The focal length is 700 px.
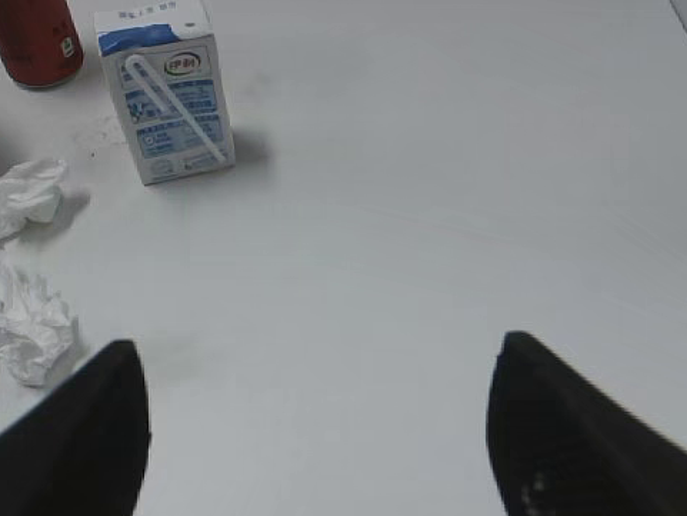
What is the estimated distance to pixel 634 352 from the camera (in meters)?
0.390

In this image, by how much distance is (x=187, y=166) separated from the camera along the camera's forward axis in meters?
0.452

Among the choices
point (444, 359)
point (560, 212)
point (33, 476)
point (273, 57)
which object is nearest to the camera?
point (33, 476)

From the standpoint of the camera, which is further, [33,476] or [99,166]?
[99,166]

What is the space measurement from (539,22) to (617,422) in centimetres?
53.5

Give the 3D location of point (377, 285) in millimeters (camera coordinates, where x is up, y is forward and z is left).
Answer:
(-16, 413, -20)

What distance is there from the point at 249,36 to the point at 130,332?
27.3cm

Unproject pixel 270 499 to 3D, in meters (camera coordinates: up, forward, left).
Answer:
(-0.116, 0.338, 0.035)

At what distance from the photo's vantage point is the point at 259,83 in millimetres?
518

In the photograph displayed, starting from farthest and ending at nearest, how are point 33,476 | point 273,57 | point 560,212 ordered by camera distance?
1. point 273,57
2. point 560,212
3. point 33,476

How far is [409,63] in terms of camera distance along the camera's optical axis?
53.5cm

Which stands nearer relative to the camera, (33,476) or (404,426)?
(33,476)

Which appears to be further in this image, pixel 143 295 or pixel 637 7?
pixel 637 7

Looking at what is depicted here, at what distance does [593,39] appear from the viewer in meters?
0.554

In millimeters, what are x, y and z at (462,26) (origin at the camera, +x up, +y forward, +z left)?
(185, 562, -95)

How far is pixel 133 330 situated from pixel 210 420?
0.237ft

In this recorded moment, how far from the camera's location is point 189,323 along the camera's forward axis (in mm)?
395

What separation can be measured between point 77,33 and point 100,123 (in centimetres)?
7.9

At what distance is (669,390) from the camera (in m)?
0.378

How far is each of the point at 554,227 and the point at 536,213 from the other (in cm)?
1.5

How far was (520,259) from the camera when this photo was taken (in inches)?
16.78

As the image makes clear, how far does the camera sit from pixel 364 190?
457mm

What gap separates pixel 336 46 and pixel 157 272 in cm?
24.1
